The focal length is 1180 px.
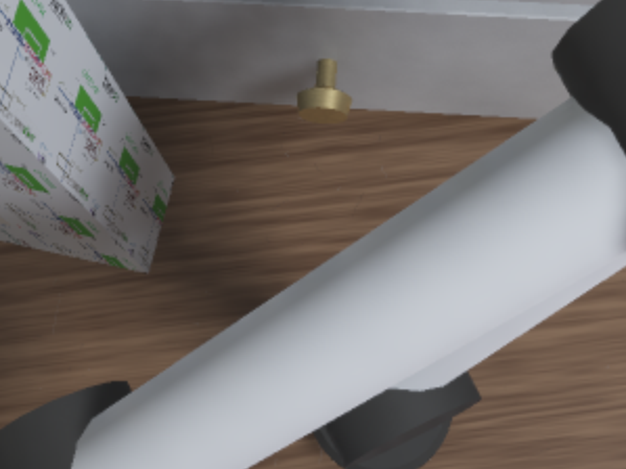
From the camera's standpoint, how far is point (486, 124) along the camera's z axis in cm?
65.6

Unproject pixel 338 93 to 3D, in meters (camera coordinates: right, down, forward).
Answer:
(0.012, -0.068, 0.571)

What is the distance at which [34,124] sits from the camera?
0.436m

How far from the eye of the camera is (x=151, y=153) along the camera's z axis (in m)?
0.602

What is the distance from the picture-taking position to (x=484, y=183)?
12.23 inches

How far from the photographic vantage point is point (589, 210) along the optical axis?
0.962 feet

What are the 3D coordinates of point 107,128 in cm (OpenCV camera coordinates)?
(-9.0, -4.7, 52.2)

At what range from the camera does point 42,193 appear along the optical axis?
0.507 metres

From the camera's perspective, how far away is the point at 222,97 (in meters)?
0.649

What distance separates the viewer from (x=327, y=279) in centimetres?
34.4

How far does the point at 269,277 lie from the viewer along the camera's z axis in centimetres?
64.3
